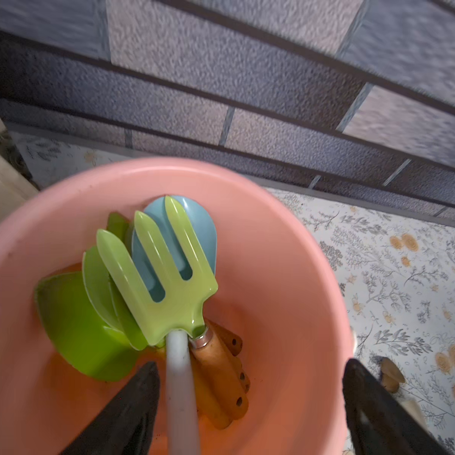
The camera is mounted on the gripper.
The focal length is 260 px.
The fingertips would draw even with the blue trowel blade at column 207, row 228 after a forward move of 12 centimetres.
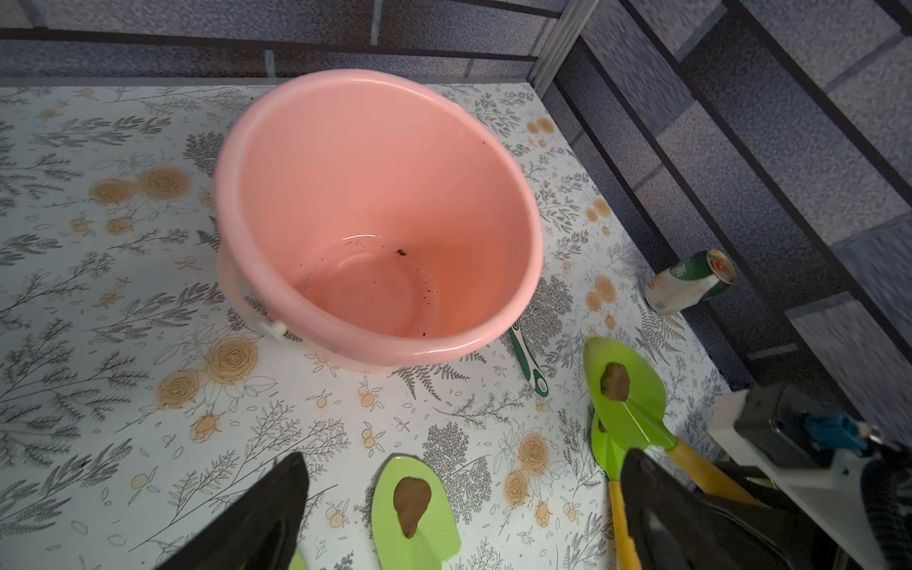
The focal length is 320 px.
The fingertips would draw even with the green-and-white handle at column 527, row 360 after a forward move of 26 centimetres.
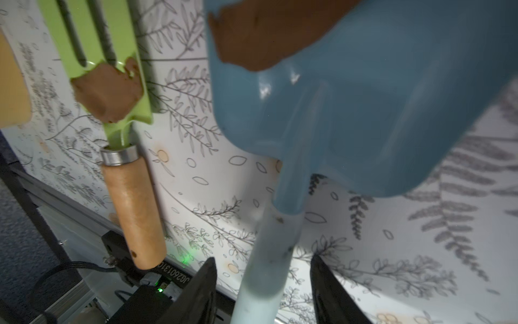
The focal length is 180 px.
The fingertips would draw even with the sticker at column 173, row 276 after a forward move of 4 centimetres.
